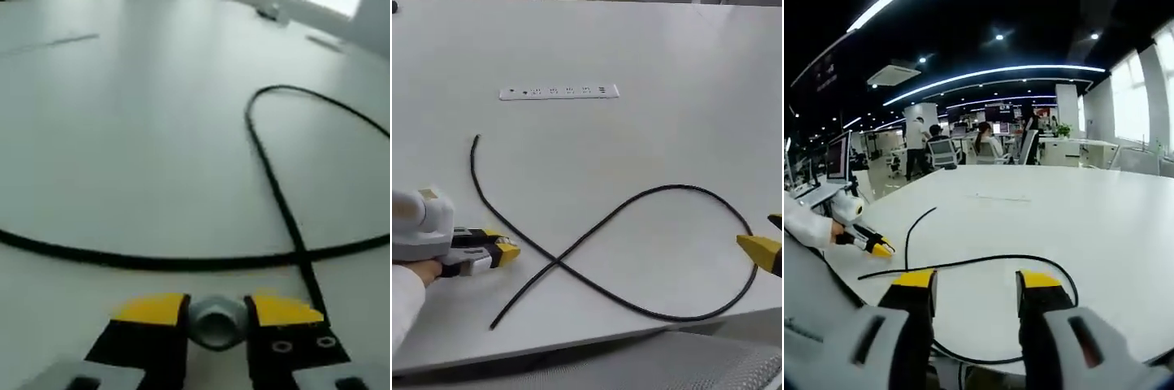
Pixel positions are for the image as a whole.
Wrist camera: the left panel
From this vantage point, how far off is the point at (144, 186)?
~204 mm

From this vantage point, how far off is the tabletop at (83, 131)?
~238 mm

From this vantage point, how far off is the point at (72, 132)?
~232 mm

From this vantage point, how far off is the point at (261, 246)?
~183 mm

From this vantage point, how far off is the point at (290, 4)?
~1948 mm

